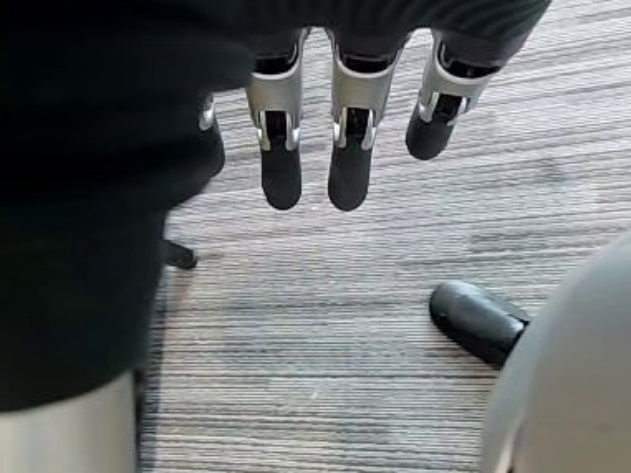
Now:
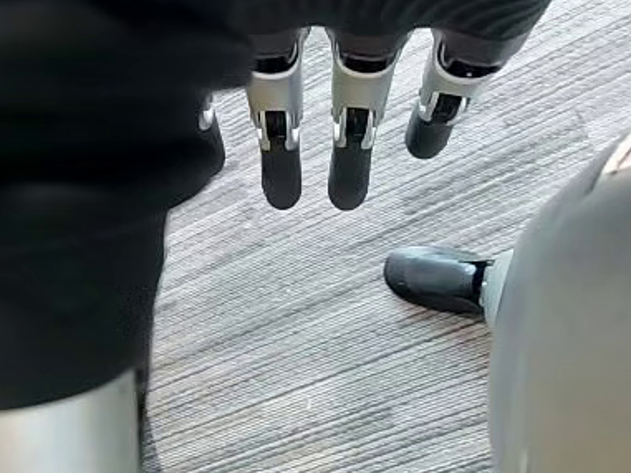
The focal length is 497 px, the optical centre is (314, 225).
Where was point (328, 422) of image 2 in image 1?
[327, 417]
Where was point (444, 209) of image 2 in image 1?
[506, 260]
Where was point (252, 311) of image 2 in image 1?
[288, 289]
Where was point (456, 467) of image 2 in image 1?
out of view
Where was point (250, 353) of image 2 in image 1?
[274, 327]
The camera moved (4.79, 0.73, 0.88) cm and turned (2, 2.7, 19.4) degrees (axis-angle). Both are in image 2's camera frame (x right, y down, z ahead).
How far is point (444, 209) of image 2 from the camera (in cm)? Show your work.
Same point in image 1: (506, 260)
Lens distortion: small
Corrected for the turn = (506, 260) rotated by (-2, -2.7, -19.4) degrees = (484, 216)
Disparity in x = 484 − 444 = 40 px
Pixels from centre = 484 − 314 = 170 px
Depth = (focal length × move right − pixels from centre × move ahead) / disparity = (497 × 4.79 − 170 × 0.88) / 40 = (2380.63 − 149.6) / 40 = 2231.03 / 40 = 55.8 cm
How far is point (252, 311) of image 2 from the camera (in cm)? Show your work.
Same point in image 1: (288, 289)
Lens distortion: small
Corrected for the turn = (288, 289) rotated by (-2, -2.7, -19.4) degrees = (291, 316)
Disparity in x = 291 − 252 = 39 px
Pixels from centre = 291 − 314 = -23 px
Depth = (focal length × move right − pixels from centre × move ahead) / disparity = (497 × 4.79 − (-23) × 0.88) / 39 = (2380.63 − (-20.24)) / 39 = 2400.87 / 39 = 61.6 cm
